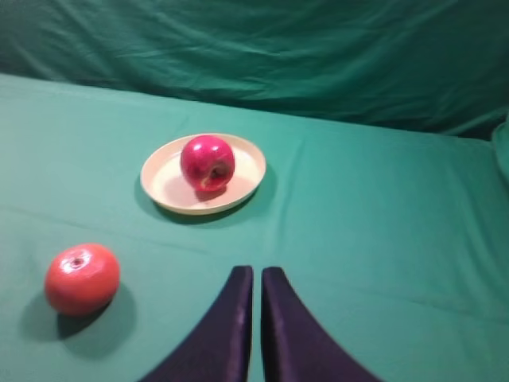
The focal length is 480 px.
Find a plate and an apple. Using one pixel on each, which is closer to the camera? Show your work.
Plate: pixel (248, 177), depth: about 65.9 cm
Apple: pixel (207, 161), depth: about 56.5 cm
Compare the depths: 56.5 < 65.9
Closer to the camera: apple
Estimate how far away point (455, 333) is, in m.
0.46
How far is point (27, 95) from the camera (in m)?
0.82
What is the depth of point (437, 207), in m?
0.62
